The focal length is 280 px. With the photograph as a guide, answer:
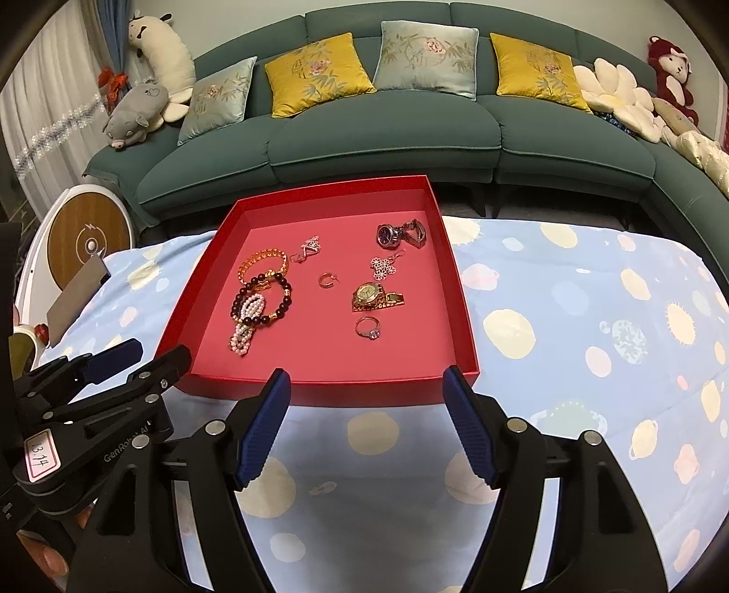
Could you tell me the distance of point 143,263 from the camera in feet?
1.136

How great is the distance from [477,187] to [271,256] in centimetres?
81.8

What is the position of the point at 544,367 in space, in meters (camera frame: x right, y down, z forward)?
(0.140, 0.056, 0.182)

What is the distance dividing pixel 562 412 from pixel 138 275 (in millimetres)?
540

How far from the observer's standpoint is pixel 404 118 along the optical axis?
0.688m

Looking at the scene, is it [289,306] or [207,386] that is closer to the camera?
[207,386]

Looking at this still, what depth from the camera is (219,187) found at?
2.706ft

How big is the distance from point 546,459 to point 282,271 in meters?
0.274

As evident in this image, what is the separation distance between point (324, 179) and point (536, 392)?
0.810 m

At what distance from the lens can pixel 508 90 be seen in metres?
0.765

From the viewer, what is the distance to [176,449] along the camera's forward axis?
63mm

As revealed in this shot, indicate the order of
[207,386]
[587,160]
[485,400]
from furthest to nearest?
[587,160] → [207,386] → [485,400]

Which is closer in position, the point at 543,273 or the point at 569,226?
the point at 543,273

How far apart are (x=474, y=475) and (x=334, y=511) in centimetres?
9.3

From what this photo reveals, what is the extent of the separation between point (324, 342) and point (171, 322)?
0.139 metres

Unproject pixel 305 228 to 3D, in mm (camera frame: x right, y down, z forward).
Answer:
(-74, -83, 336)

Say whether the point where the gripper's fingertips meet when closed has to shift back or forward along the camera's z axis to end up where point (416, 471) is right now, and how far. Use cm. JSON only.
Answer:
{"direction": "forward", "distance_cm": 2.4}

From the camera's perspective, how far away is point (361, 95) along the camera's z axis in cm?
87.2

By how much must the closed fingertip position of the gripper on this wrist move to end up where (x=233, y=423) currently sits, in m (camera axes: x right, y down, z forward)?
(-0.044, 0.005, -0.053)

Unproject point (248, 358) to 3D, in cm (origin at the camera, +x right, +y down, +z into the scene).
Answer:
(-10.2, 5.4, 22.6)

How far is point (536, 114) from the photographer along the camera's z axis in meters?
0.635

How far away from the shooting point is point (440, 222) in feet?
0.779

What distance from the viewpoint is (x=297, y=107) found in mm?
890

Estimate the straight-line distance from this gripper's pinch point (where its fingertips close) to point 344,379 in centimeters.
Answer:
8.2

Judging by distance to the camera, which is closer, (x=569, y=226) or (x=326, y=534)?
(x=326, y=534)

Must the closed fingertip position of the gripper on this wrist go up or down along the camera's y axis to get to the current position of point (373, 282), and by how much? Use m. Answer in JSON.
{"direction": "up", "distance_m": 0.050}

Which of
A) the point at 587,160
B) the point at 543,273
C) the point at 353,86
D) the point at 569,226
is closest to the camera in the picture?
the point at 543,273
